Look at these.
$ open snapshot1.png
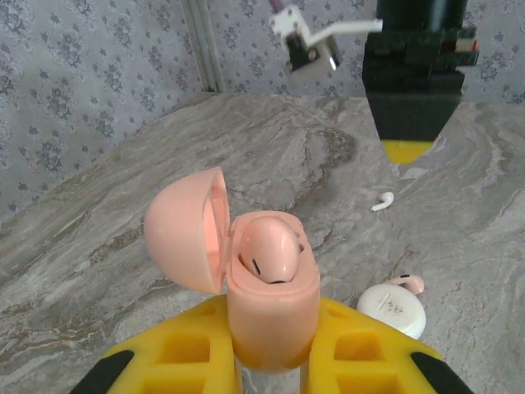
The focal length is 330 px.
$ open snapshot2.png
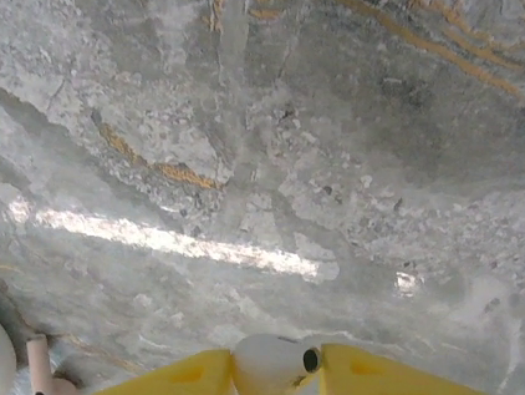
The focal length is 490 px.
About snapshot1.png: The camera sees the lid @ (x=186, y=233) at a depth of 66 millimetres.
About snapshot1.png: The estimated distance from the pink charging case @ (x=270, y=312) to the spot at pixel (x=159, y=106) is 714 millimetres.
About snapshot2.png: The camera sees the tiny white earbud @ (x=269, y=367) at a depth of 91 millimetres.
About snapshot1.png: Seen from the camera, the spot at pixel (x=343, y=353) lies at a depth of 70 millimetres.
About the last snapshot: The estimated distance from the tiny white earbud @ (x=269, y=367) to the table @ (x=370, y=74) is 70 millimetres.
